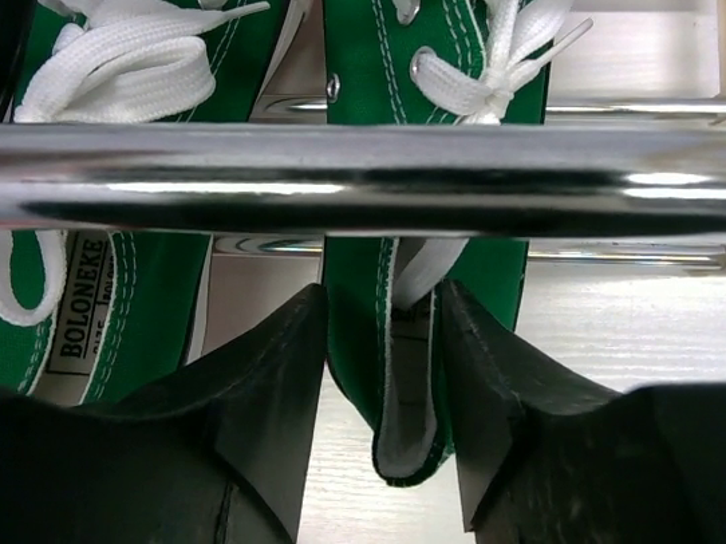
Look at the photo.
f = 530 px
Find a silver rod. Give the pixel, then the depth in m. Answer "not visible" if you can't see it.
x=399, y=176, 0.11 meters
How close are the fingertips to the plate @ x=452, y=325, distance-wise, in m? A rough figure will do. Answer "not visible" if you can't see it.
not visible
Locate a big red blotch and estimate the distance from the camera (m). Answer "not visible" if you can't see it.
not visible
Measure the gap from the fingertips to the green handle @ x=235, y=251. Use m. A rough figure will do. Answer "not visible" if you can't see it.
not visible
